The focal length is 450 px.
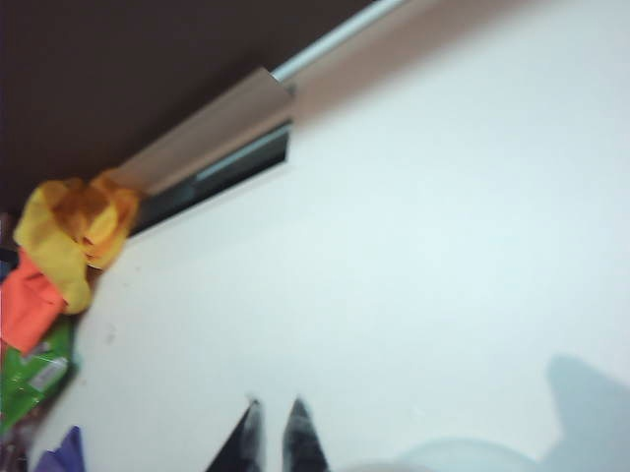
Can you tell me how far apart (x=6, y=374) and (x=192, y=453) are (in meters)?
0.391

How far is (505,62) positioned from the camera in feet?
1.126

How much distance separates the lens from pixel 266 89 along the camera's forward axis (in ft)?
1.697

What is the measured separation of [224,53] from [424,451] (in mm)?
459

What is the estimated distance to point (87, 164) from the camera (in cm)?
73.1

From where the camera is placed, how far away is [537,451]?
229 millimetres

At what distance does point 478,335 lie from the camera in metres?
0.273

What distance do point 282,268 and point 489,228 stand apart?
19.7 cm

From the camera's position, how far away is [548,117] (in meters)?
0.301

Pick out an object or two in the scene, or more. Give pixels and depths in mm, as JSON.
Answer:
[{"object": "green packet", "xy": [30, 379], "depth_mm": 604}]

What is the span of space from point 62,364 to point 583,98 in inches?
26.14

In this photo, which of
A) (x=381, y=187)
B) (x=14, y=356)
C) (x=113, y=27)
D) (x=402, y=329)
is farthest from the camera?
(x=14, y=356)

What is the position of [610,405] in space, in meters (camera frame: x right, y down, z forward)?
(0.140, 0.083, 0.216)

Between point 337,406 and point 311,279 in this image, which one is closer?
point 337,406

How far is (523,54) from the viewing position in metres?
0.336

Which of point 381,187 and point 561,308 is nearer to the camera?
point 561,308

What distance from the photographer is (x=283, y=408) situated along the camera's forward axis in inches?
13.95

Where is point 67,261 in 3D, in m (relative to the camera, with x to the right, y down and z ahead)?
(-0.379, 0.040, 0.673)
